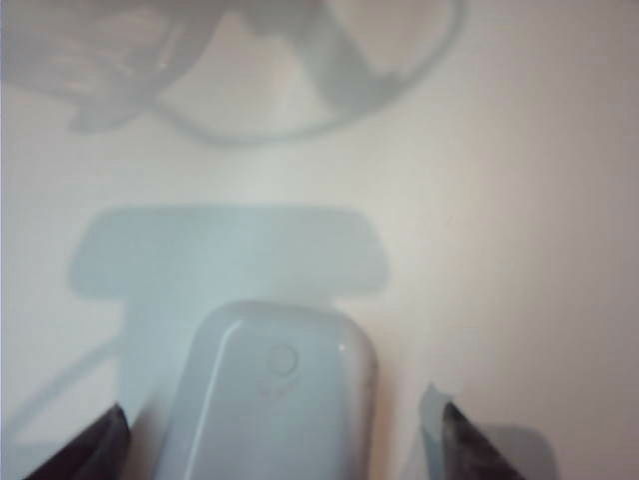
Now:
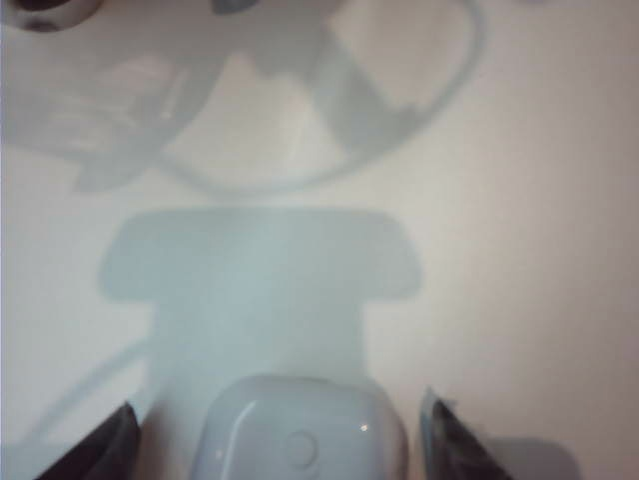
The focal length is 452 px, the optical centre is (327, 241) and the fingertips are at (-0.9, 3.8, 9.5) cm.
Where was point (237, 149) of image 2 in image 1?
[228, 103]
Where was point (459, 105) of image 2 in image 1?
[437, 78]
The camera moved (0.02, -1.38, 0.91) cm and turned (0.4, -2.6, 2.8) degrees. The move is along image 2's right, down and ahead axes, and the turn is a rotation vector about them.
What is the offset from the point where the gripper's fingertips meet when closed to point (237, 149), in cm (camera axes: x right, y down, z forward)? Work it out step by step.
Same point in image 1: (228, 103)
Lens distortion: small
Without the rotation = (228, 103) rotated by (-0.4, 2.6, -2.8) degrees = (243, 112)
Parallax in y = 112 - 149 = -37 px
Pixels from centre = 112 - 241 = -129 px
Depth = (focal length * move down - pixels from centre * move ahead) / parallax = (452 * (-1.38) - (-129) * 0.91) / (-37) = (-623.76 - (-117.39)) / (-37) = -506.37 / (-37) = 13.7 cm
Right of the camera = (x - centre x) * depth / focal length = (237 - 327) * 13.7 / 452 = -2.7 cm
Down from the camera = (y - centre y) * depth / focal length = (149 - 241) * 13.7 / 452 = -2.8 cm
Offset = (right, down, depth) - fingertips = (-2.7, -2.8, 13.7) - (-0.9, 3.8, 9.5) = (-1.8, -6.6, 4.2) cm
Between the fingers? no
